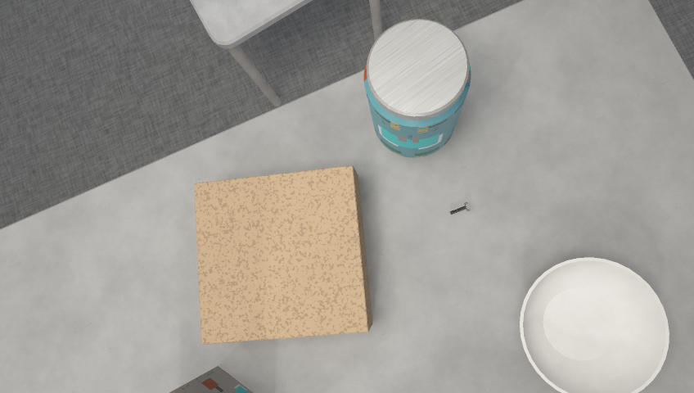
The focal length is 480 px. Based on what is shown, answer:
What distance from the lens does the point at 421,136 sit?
1.426 ft

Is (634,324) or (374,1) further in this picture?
(374,1)

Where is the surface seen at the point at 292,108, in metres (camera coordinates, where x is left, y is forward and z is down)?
(0.062, 0.554, -0.101)

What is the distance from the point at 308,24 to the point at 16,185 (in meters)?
1.116

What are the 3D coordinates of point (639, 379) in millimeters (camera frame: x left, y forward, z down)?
(-268, 444, 167)

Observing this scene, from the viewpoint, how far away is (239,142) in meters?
0.556

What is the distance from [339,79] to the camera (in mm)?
1547

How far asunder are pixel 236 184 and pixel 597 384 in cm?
39.6

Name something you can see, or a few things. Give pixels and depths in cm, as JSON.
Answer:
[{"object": "box", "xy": [281, 256], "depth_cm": 47.1}, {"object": "bowl", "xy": [594, 327], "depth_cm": 48.1}, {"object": "jar", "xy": [416, 86], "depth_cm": 38.9}]

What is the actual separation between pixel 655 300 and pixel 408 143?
0.269 meters

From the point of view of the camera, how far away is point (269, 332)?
46.3 centimetres

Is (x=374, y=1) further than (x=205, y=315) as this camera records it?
Yes

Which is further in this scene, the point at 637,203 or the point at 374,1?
the point at 374,1

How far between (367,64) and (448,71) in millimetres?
66

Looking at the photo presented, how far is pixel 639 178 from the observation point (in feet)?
1.637

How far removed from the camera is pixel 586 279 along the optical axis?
0.481 m

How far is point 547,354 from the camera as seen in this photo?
476 millimetres

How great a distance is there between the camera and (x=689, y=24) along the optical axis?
1.440 m
